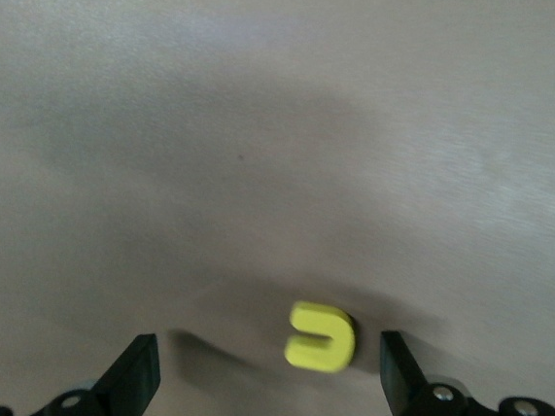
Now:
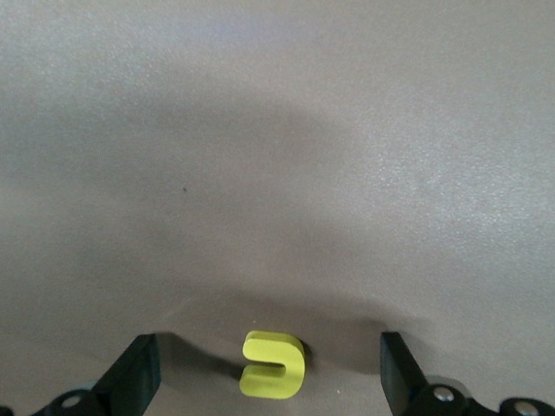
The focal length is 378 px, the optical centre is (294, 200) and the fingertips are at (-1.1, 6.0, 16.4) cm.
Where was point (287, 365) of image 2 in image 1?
[334, 338]
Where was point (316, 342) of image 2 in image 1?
[359, 319]
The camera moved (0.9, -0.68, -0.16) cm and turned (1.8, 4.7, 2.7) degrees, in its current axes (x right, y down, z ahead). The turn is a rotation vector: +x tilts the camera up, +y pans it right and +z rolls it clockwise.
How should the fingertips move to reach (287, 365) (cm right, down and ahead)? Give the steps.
In image 1: (334, 338)
Lens distortion: small
Without the rotation = (334, 338) rotated by (-1.8, -4.7, -2.7) degrees = (310, 349)
Disparity in x = 310 - 287 = 23 px
Pixels from centre = 310 - 294 = 16 px
Depth = (focal length · move right - pixels from centre · move ahead) / disparity = (378 · 0.9 - 16 · (-0.16)) / 23 = (340.2 - (-2.56)) / 23 = 342.76 / 23 = 14.9 cm
Right of the camera = (x - centre x) · depth / focal length = (287 - 294) · 14.9 / 378 = -0.3 cm
Down from the camera = (y - centre y) · depth / focal length = (365 - 200) · 14.9 / 378 = 6.5 cm
From the fingertips = (right, down, depth) - fingertips = (-0.3, 6.5, 14.9) - (-1.1, 6.0, 16.4) = (0.8, 0.5, -1.5) cm
Between the fingers? yes
